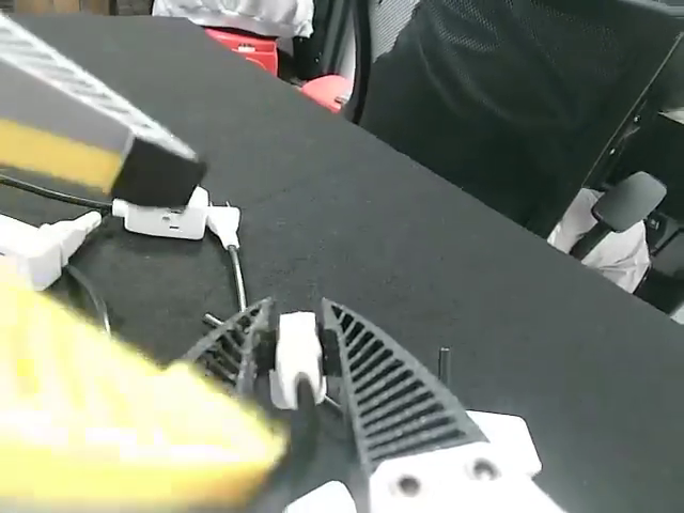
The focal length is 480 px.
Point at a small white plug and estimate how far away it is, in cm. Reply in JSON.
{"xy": [294, 358], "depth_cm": 11.9}
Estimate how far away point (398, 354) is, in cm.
10.6
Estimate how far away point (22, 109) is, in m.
0.081
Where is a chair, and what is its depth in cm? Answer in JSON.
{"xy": [501, 118], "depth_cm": 58.8}
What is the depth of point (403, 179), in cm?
44.9
